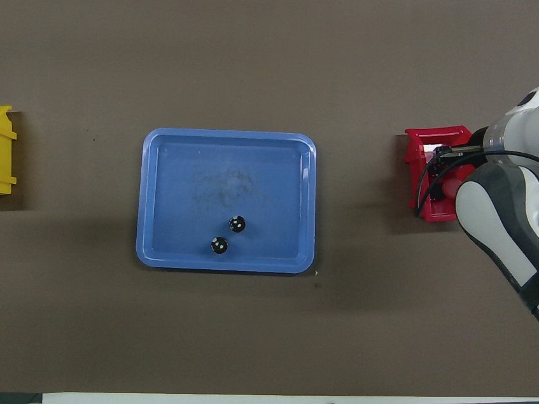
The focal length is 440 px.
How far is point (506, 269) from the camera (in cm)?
46.9
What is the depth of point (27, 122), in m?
0.870
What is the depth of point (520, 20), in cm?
89.2
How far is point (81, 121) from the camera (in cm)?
87.5
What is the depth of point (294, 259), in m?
0.829
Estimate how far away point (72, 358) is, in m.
0.815
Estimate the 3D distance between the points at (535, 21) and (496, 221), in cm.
64.3
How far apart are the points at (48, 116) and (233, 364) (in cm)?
60.2
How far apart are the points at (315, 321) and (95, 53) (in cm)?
68.6
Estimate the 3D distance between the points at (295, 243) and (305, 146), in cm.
19.0
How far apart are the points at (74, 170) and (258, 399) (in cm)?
56.1
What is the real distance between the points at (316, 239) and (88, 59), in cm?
57.9
